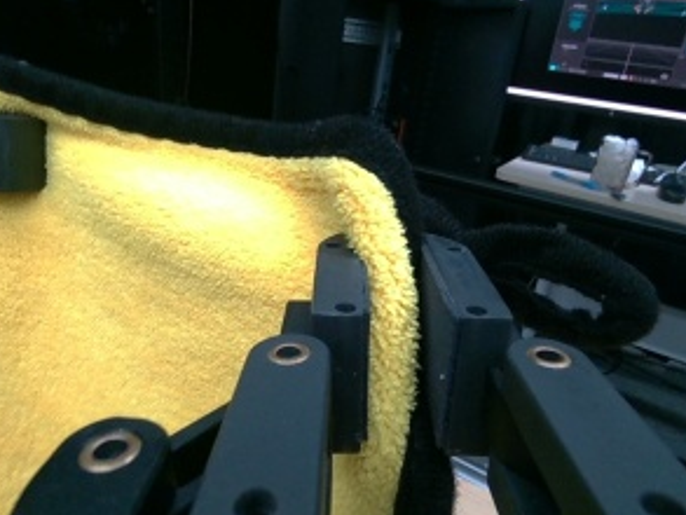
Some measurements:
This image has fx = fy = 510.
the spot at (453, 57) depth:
159.0cm.
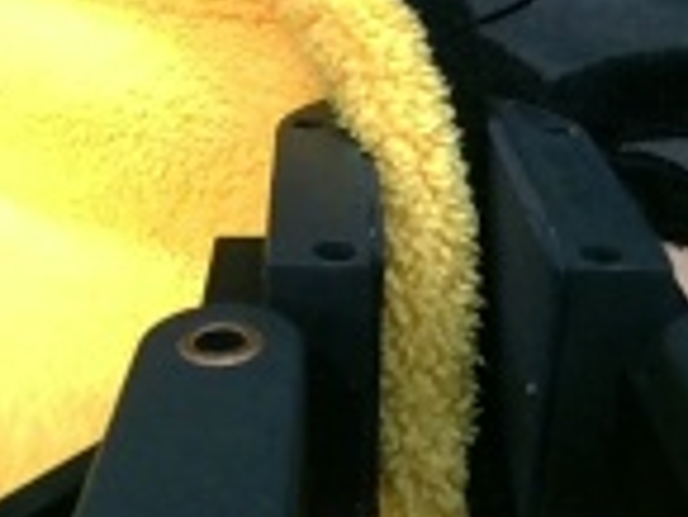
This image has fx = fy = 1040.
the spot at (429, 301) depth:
9.1cm.
